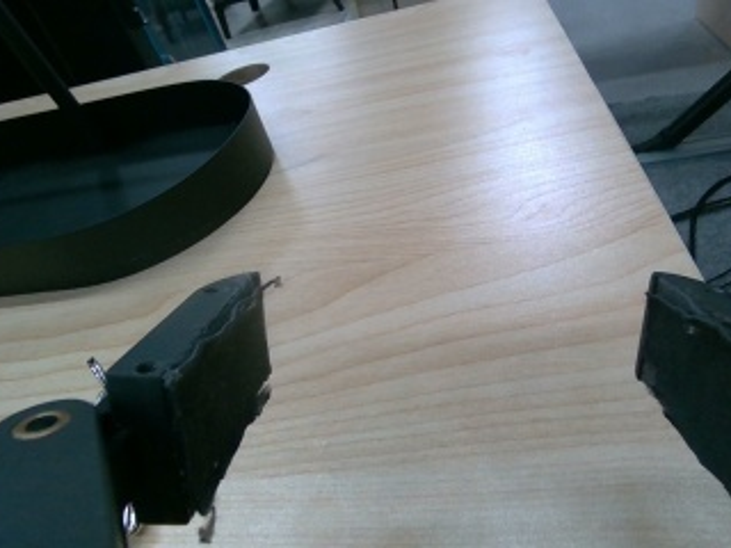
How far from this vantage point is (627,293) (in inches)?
5.89

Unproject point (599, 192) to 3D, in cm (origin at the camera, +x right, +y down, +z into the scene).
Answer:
(9.2, -3.2, 18.8)

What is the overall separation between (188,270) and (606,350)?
17.6 centimetres

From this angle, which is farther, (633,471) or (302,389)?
(302,389)

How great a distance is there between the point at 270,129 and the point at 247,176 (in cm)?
7.7

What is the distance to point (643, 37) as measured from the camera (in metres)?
1.611

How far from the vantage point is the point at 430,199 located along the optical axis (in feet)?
0.711

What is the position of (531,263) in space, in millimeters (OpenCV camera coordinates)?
(59, -4, 171)

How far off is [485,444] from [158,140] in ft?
1.010

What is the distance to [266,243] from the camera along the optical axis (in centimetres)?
22.8

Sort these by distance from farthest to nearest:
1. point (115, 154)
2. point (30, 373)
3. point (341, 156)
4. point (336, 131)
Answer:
1. point (115, 154)
2. point (336, 131)
3. point (341, 156)
4. point (30, 373)

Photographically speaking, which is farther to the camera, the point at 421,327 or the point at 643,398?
the point at 421,327

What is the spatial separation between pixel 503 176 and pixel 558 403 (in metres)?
0.114

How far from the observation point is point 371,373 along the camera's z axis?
0.157m

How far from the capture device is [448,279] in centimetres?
17.8

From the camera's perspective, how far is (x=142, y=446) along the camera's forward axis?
69 millimetres

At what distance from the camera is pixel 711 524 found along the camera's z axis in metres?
0.100

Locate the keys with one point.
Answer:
[97,368]
